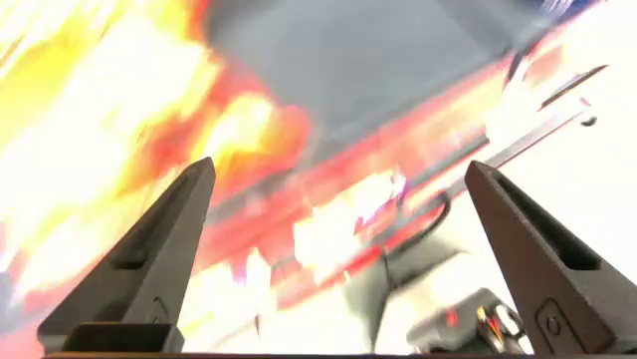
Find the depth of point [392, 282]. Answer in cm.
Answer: 101.4
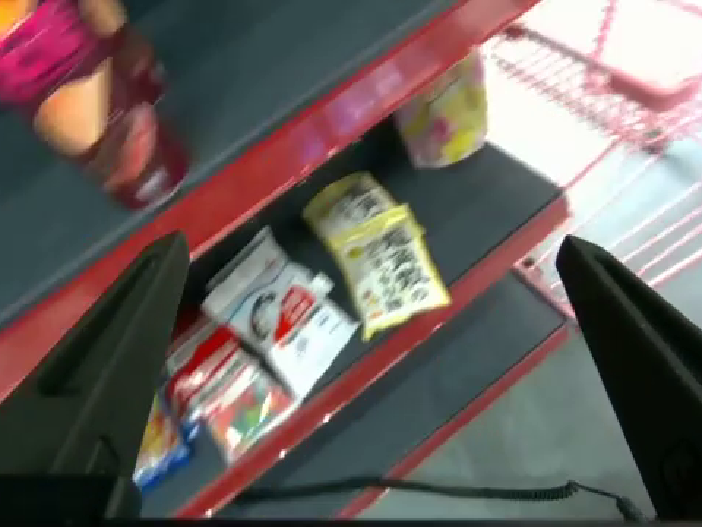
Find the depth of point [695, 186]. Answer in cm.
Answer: 118.4
